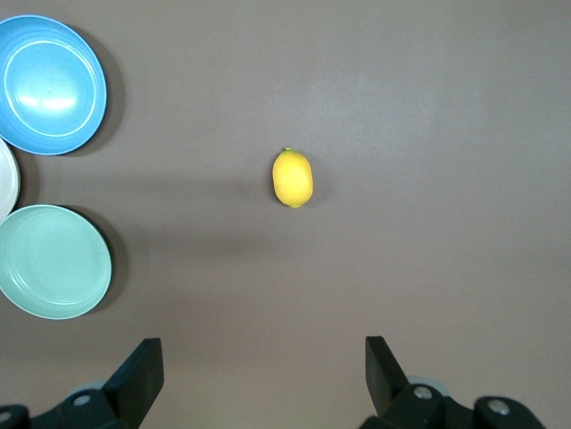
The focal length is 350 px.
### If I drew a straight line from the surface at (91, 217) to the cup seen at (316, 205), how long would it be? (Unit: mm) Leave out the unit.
can't see any cup

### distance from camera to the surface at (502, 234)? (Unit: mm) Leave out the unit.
571

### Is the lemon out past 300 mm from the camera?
yes

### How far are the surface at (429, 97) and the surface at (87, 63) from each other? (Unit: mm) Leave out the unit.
525

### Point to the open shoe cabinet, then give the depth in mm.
not in the image

